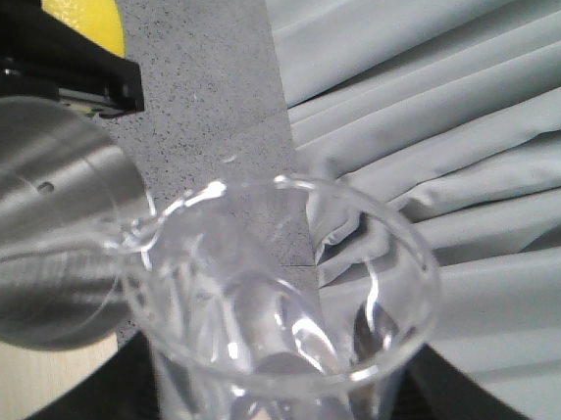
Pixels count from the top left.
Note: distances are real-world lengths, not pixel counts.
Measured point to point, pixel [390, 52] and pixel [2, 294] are 53.7 cm apart.
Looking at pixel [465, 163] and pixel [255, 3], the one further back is pixel [255, 3].
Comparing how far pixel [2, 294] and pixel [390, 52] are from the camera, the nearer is pixel [2, 294].
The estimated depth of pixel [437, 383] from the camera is 8.0 cm.
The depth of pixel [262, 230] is 14.1 cm.
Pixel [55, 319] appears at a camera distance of 9.7 cm.
